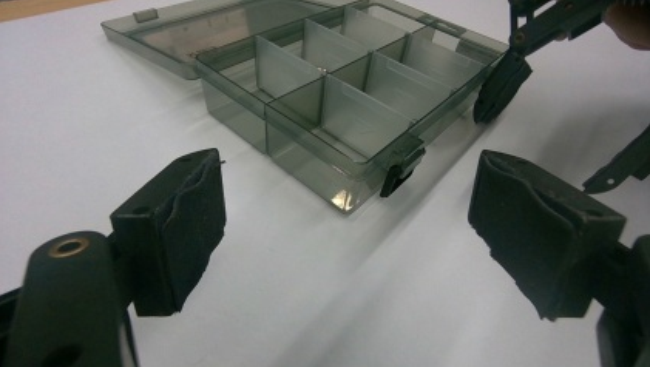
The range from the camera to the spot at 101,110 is 22.4cm.
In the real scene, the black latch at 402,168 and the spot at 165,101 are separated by 17.4cm, point to point.
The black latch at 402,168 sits 17.5cm from the camera.
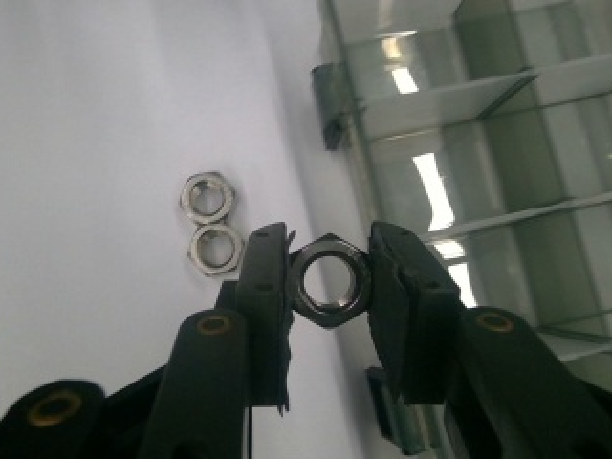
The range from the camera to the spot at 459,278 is 18.1cm.
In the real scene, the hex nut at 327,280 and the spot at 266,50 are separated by 10.8cm, point to point.
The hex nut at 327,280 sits 18.0cm from the camera.
